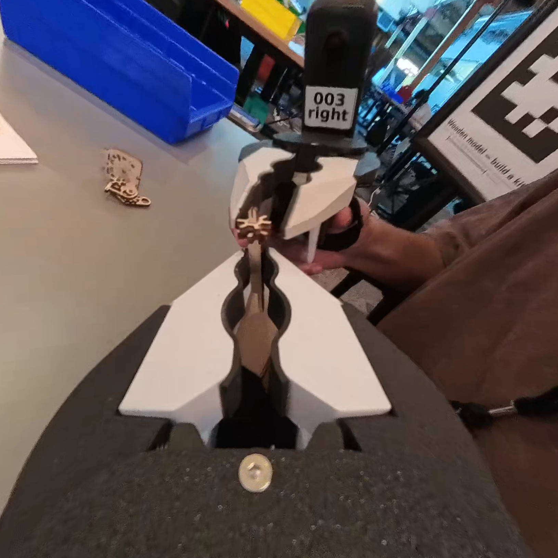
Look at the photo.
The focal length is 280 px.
> What's nearer the camera in this picture, the spot at (19, 271) or the spot at (502, 140)?
[A] the spot at (19, 271)
[B] the spot at (502, 140)
[A] the spot at (19, 271)
> The spot at (159, 136): how much farther than the spot at (282, 382)?
[A] 773 millimeters
[B] 344 millimeters
[C] 230 millimeters
[D] 516 millimeters
[B] 344 millimeters
> Find the real distance, not the image one, between the spot at (159, 136) and the spot at (282, 382).
[A] 293 millimeters
[B] 463 millimeters
[B] 463 millimeters
> Can you estimate how far the spot at (19, 271) is from the spot at (65, 35)?
[A] 362 millimeters
[B] 251 millimeters
[A] 362 millimeters
> The spot at (528, 49) and the spot at (164, 447): which of them is farther from the lens?
[A] the spot at (164, 447)
[B] the spot at (528, 49)
[B] the spot at (528, 49)
> Give me the range from the camera to the spot at (65, 35).
[A] 348 millimeters
[B] 710 millimeters
[A] 348 millimeters
